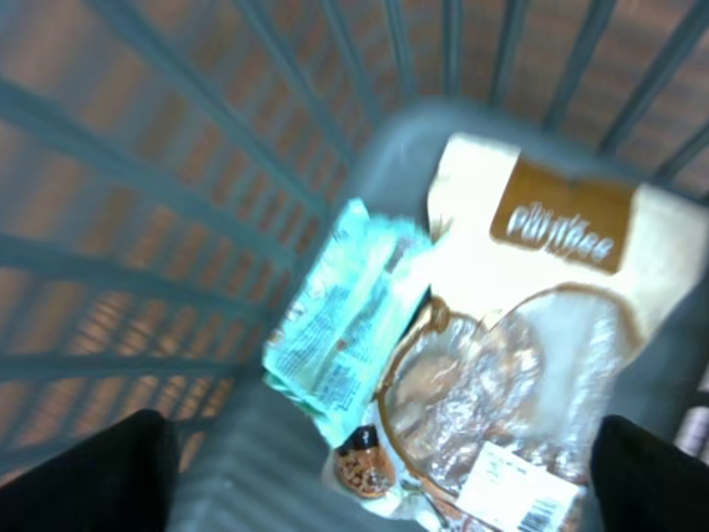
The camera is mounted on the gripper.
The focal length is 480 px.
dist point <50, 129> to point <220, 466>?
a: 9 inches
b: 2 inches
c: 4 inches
a

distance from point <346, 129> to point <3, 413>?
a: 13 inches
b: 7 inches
b

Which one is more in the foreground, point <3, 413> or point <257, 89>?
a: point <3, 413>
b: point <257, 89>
a

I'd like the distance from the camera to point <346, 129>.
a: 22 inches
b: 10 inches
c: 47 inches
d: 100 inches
b

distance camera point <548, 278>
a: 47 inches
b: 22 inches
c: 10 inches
c

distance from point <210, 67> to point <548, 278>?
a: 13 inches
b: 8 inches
b

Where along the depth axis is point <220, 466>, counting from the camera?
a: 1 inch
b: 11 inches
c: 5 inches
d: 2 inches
b

